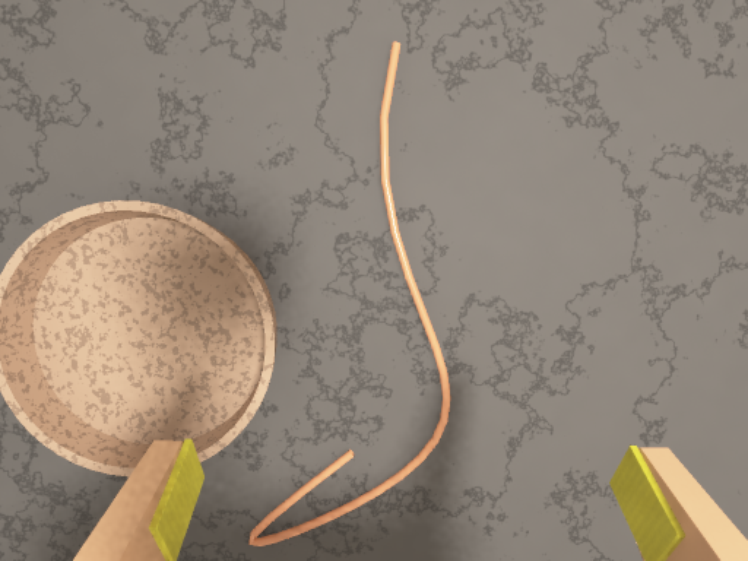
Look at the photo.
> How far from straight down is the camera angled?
6 degrees
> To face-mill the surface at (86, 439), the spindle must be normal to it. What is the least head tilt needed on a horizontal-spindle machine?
8 degrees
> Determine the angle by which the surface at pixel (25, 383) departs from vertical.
7 degrees
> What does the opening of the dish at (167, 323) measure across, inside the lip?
11.8 cm
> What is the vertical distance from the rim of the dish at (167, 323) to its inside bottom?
1.9 cm
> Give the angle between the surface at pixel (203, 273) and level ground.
0 degrees
